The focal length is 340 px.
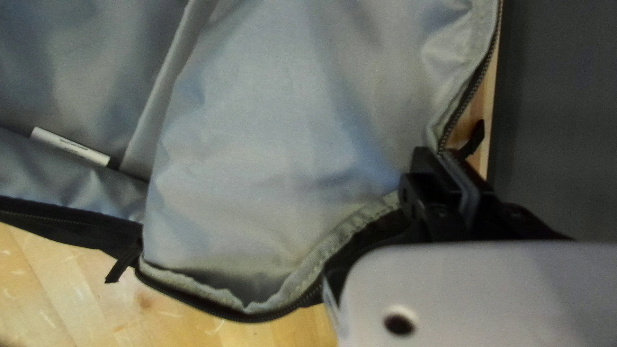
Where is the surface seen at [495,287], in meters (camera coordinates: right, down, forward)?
(0.040, 0.025, 0.070)

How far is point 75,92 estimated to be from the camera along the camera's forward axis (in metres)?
0.227

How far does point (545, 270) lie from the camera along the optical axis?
0.074 m

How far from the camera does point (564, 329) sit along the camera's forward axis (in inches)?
2.45

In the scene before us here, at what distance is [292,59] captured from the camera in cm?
13.9

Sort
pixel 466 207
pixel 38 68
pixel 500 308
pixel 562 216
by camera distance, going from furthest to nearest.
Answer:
pixel 562 216, pixel 38 68, pixel 466 207, pixel 500 308

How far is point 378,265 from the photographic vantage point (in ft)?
0.251

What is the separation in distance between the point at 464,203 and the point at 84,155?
0.241 m

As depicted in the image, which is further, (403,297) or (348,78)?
(348,78)

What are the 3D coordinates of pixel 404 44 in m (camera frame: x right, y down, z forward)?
(0.042, -0.052, 0.143)

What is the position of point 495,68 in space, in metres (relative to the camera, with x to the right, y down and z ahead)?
(0.247, -0.128, 0.439)

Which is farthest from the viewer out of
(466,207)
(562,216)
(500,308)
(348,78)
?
(562,216)

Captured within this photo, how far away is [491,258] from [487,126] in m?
0.443

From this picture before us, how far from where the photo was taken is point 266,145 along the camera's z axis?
156 millimetres

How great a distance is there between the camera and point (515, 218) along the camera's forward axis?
11.2cm

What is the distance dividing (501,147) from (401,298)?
1.582 ft

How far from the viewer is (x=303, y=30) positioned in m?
0.134

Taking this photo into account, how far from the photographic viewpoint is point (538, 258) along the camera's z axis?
77 millimetres

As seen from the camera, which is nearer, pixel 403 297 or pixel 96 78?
pixel 403 297

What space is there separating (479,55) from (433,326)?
0.394 feet

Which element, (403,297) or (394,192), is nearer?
(403,297)

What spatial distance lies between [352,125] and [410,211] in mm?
44

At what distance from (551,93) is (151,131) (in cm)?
44.8
